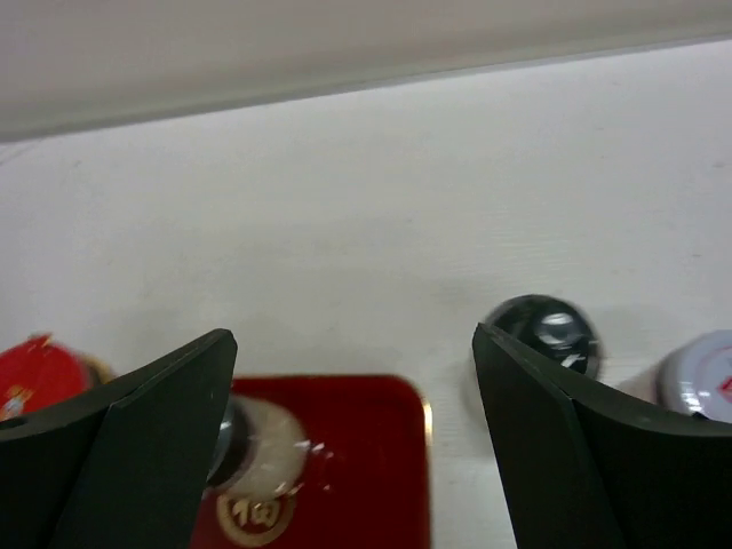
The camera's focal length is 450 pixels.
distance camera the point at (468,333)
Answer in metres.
0.333 metres
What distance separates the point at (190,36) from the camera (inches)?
17.1 inches
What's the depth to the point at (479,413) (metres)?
0.308 metres
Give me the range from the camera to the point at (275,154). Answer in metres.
0.437 metres
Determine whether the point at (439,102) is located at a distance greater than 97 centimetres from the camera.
No
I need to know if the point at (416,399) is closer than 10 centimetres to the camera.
No
